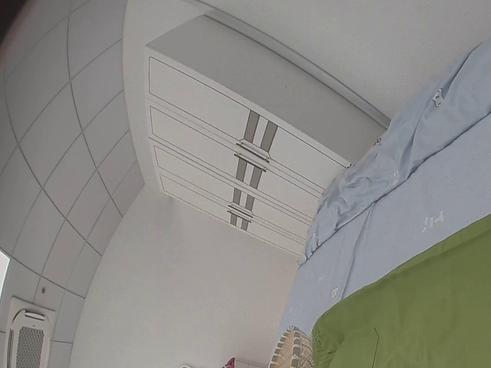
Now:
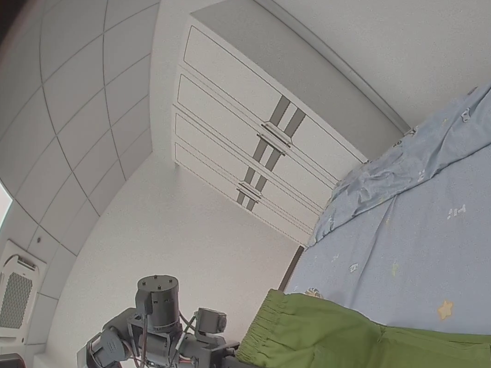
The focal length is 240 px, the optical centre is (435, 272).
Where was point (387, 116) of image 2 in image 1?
[367, 114]
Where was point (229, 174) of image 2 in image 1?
[218, 198]
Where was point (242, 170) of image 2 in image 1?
[229, 191]
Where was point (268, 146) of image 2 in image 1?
[248, 164]
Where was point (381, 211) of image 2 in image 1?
[360, 223]
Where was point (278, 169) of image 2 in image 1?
[262, 186]
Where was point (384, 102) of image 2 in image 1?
[361, 99]
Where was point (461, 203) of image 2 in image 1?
[438, 209]
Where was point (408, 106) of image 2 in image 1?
[387, 99]
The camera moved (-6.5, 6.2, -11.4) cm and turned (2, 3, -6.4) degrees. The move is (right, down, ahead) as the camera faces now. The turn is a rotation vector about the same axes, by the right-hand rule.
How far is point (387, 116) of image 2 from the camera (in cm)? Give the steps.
Same point in image 1: (367, 114)
Lens distortion: too large to triangulate
Depth by eye ≈ 158.5 cm
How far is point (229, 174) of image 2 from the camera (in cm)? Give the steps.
Same point in image 1: (218, 198)
Lens distortion: too large to triangulate
Depth by eye ≈ 162.8 cm
